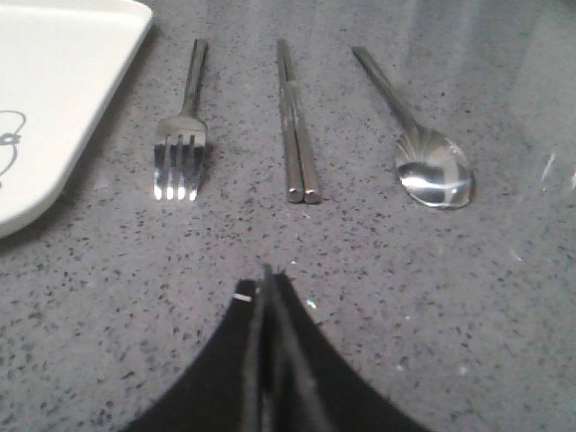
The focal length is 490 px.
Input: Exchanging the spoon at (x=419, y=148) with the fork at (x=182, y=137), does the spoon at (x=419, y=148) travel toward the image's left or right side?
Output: left
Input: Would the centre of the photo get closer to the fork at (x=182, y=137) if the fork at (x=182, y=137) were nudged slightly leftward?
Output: no
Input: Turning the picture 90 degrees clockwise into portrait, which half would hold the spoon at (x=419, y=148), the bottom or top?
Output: bottom
